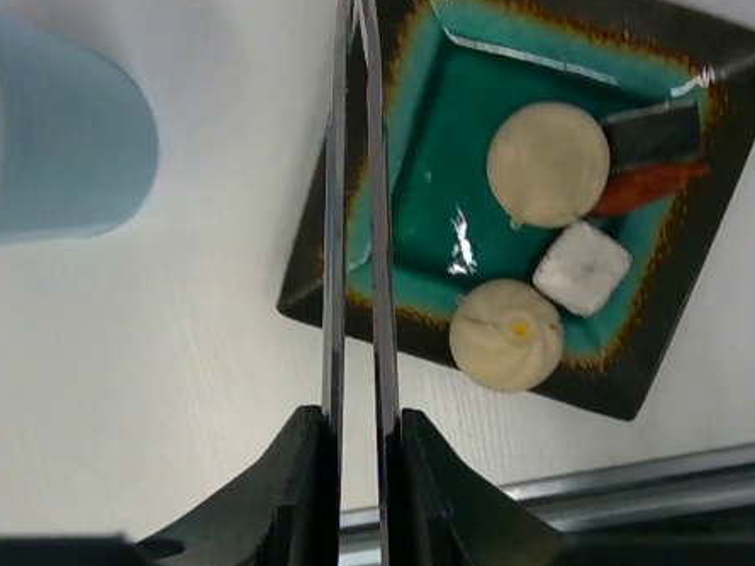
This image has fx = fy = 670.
### In the image, going from the white cube @ column 584, row 265 to the plate @ column 492, row 31, is the direction up or down? Format: JSON
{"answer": "up"}

### Can you confirm whether the white cube @ column 584, row 265 is narrower than 90 millimetres? Format: JSON
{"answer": true}

### For horizontal centring in the photo, must the plate @ column 492, row 31 travel left or right? Format: JSON
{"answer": "left"}

### Would moving the white cube @ column 584, row 265 left or right bring it to the horizontal centre of the image? Format: JSON
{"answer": "left"}

